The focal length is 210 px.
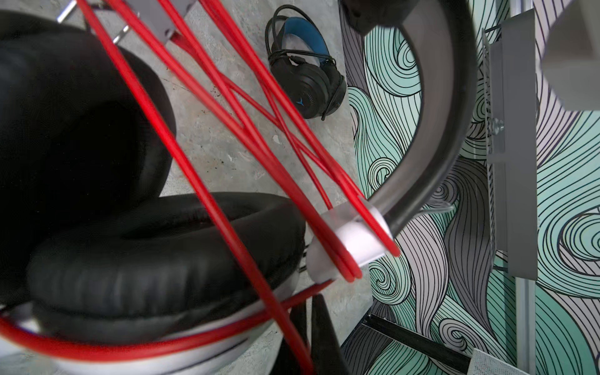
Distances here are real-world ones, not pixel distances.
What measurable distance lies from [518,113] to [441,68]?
0.363 m

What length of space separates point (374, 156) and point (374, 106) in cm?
14.0

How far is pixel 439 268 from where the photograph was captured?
0.594m

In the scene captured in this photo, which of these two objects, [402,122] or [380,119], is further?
[380,119]

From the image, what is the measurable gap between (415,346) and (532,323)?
30.2cm

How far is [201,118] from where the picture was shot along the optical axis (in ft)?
1.128

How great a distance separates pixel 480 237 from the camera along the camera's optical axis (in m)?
0.515

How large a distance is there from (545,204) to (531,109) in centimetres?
23.8

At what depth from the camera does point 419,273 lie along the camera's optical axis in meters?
0.634

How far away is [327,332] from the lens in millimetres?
70

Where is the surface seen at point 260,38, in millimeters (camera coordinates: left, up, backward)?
(97, 278, -430)

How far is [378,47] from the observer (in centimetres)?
60.2

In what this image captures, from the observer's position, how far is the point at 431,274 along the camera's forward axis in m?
0.611

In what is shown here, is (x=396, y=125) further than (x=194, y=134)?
Yes

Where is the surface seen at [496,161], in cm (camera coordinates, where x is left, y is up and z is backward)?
(-31.4, 3.6, -35.3)

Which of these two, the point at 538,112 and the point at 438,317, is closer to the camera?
the point at 538,112

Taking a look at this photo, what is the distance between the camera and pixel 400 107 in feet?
1.946

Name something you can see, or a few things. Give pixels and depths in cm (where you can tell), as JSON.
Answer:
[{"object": "blue inner headband", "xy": [316, 39], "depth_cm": 50.1}, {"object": "red cord", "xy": [283, 315]}]
